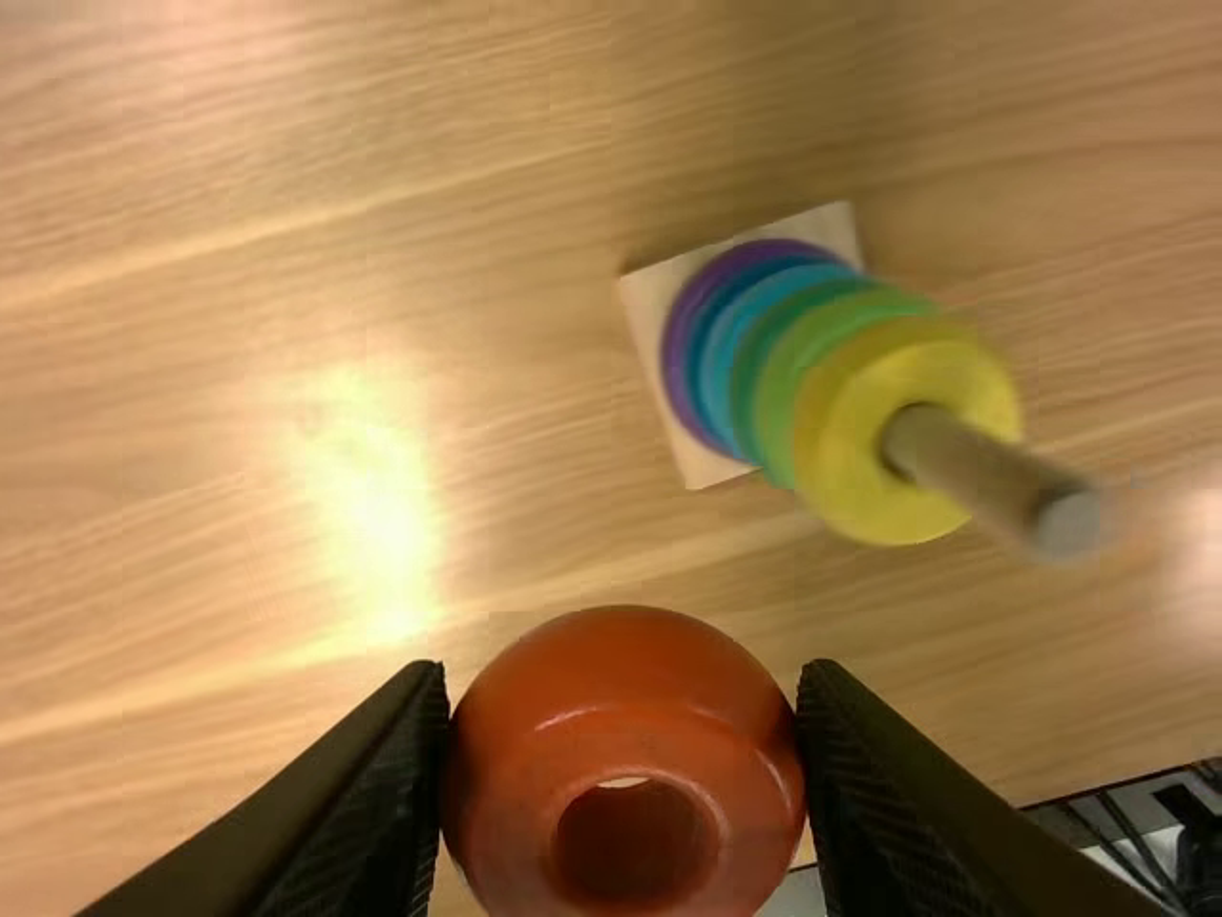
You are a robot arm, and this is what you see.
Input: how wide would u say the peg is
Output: About 1.4 centimetres across.
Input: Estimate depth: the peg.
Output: The depth is 12.4 centimetres.
